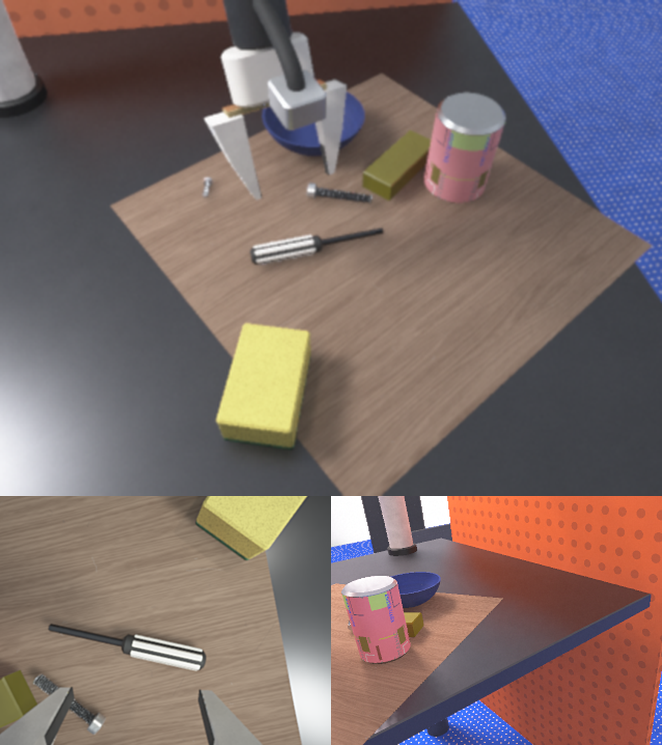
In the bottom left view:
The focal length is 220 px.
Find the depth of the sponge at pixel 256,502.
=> 6.7 in.
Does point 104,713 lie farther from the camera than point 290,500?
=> Yes.
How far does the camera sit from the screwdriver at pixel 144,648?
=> 7.7 in.
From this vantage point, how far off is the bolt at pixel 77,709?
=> 7.9 in.
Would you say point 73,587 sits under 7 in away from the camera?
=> No.
